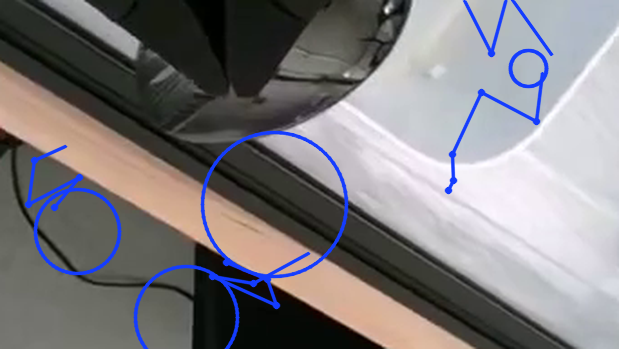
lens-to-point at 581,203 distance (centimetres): 25.4
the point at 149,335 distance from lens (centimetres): 100.1
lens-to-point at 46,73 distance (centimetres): 18.5
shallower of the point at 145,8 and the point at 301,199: point at 145,8
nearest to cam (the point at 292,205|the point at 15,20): point at 15,20
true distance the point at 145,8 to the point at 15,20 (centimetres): 13.5
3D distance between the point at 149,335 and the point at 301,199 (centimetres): 87.2
